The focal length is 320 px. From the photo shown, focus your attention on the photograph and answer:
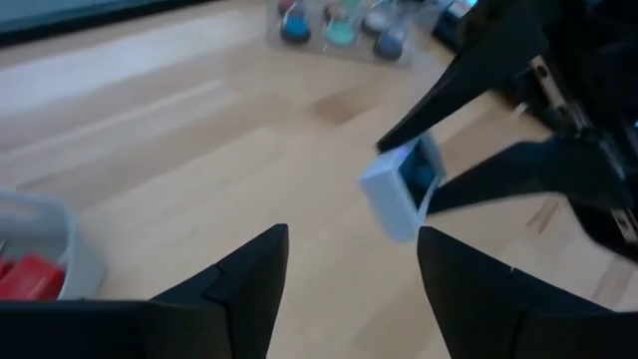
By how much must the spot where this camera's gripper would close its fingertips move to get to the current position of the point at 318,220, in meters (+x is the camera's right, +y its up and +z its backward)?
(-0.014, -0.020, -0.221)

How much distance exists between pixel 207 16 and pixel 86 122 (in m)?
0.235

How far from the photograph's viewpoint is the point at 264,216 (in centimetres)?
32.1

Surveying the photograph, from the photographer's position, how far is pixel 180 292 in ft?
0.202

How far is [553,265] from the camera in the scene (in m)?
0.360

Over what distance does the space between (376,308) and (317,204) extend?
0.380 ft

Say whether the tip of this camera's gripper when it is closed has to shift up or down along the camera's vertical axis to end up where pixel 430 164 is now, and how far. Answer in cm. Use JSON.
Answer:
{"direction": "up", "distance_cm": 2.9}

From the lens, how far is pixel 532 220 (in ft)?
1.272

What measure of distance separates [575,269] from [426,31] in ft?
1.162

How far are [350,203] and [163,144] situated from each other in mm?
208

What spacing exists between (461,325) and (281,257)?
0.050 metres

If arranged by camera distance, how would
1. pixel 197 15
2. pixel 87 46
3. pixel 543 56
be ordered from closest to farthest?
pixel 543 56 → pixel 87 46 → pixel 197 15

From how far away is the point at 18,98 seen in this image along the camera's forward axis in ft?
1.093

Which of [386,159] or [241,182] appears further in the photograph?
[241,182]

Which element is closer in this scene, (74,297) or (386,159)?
(386,159)

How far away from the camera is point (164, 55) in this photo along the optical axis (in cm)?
40.8

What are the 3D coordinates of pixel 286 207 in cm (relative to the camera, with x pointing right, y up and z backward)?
(-3.6, -2.6, -33.1)

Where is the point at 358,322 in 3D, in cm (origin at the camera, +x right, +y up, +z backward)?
(3.2, -12.4, -28.5)

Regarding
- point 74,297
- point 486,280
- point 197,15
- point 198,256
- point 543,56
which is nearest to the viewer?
point 486,280

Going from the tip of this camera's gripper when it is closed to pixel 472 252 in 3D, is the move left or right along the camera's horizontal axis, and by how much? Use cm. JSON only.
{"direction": "right", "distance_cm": 2.9}

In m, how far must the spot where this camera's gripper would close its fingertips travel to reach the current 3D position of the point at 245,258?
0.043

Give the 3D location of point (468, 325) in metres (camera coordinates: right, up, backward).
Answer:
(0.034, -0.034, -0.075)

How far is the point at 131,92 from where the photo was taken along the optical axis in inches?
14.44

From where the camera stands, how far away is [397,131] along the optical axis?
0.152 metres

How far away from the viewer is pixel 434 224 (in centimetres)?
35.6

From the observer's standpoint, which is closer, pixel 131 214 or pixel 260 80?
pixel 131 214

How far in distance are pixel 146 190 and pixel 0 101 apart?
0.603 ft
